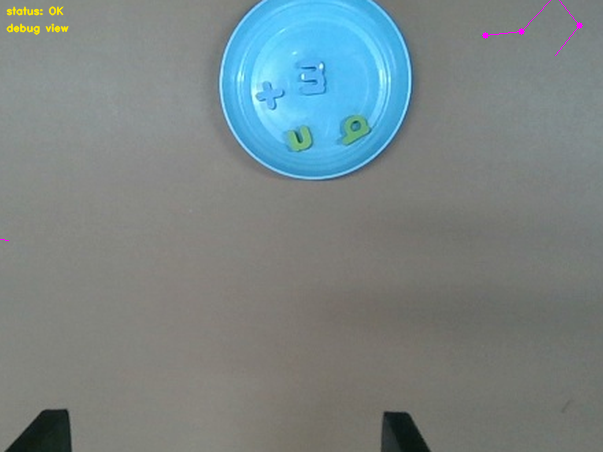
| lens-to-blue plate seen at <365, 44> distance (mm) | 571 |
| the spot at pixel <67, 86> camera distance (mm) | 577 |
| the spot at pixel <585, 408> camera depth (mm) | 647 |
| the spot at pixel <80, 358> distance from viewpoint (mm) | 623 |
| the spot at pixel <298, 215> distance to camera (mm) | 604 |
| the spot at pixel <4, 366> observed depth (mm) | 622 |
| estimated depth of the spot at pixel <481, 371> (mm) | 638 |
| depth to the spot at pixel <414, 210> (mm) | 607 |
